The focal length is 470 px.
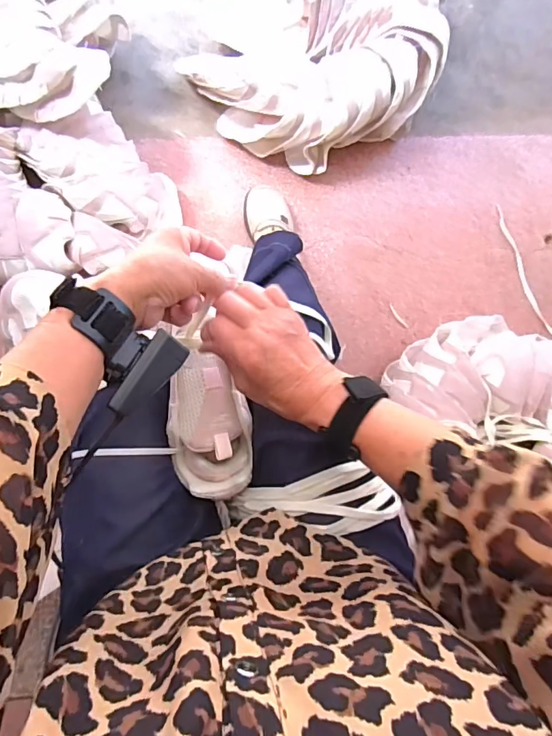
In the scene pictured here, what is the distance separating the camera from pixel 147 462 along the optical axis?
43.2 cm

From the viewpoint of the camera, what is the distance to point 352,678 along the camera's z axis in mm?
218

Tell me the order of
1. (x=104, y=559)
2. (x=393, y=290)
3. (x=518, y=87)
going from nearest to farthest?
(x=104, y=559) → (x=393, y=290) → (x=518, y=87)

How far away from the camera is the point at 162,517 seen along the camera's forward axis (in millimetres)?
427

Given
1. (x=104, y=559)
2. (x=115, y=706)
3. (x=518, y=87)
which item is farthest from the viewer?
(x=518, y=87)

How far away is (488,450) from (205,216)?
75.8 cm

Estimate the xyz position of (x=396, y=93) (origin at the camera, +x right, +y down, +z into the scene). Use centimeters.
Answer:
(20.6, -47.3, 83.8)

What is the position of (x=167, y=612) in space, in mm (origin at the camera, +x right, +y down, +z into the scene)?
(-75, 166, 313)

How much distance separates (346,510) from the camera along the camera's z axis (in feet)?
1.399

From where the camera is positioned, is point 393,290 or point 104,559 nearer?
point 104,559

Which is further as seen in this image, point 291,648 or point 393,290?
point 393,290

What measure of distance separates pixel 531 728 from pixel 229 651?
0.138m

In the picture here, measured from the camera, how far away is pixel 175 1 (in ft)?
3.311

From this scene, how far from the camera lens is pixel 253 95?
85.9cm

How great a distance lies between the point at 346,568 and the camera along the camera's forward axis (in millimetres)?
354

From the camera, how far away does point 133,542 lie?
412 mm

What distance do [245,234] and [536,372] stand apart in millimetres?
569

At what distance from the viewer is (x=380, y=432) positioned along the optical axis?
1.091ft

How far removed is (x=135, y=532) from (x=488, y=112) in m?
1.100

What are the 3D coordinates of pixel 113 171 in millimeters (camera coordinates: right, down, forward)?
(-275, -329, 782)

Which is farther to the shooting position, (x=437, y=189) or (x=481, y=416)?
(x=437, y=189)

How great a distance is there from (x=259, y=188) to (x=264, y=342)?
2.095 feet

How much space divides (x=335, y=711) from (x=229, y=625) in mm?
82
